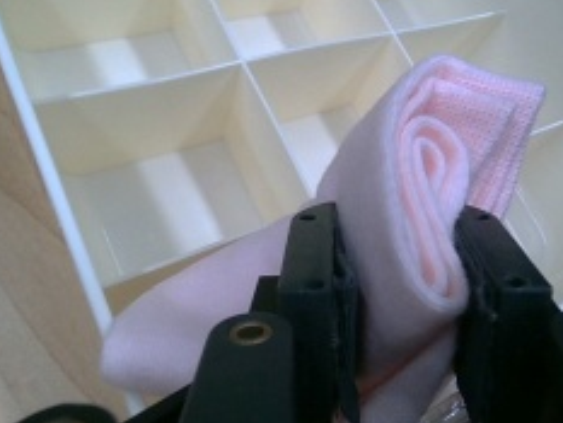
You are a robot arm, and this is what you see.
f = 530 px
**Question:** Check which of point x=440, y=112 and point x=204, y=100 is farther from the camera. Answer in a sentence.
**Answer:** For point x=440, y=112 versus point x=204, y=100, the deeper object is point x=204, y=100.

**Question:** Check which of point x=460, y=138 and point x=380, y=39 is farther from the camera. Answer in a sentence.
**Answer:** For point x=460, y=138 versus point x=380, y=39, the deeper object is point x=380, y=39.

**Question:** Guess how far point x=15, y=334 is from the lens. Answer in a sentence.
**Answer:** The camera depth at point x=15, y=334 is 17.6 cm.

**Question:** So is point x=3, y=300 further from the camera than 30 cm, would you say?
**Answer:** No

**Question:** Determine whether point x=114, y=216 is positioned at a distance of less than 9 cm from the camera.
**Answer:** No

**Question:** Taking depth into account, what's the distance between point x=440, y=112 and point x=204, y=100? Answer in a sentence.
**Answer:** The distance of point x=440, y=112 from point x=204, y=100 is about 10.7 cm.

